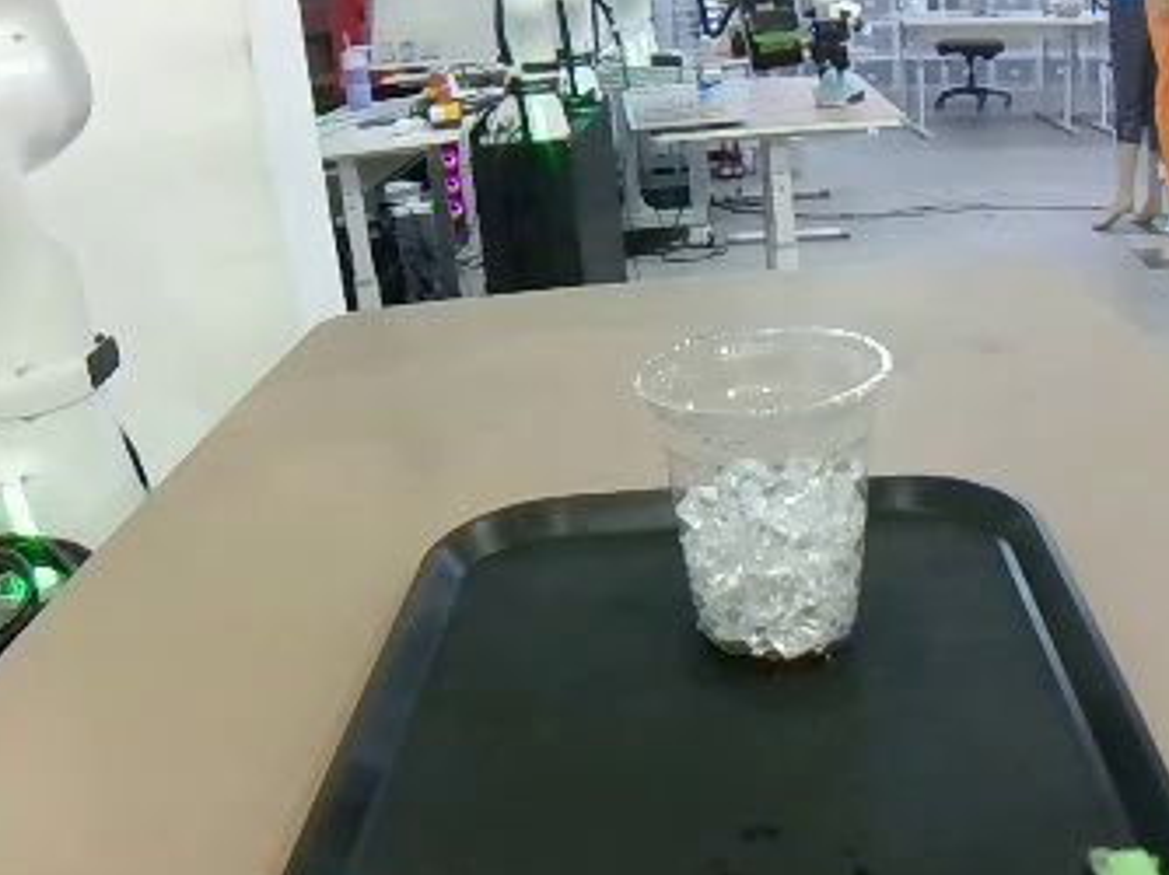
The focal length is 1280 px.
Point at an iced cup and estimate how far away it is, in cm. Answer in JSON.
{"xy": [761, 484], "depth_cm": 40.9}
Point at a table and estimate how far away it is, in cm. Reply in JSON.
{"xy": [159, 782], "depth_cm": 42.2}
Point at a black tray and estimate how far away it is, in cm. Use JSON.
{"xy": [470, 782], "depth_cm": 40.3}
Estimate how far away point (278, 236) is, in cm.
190.6
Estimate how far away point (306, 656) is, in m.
0.493
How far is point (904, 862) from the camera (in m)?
0.339
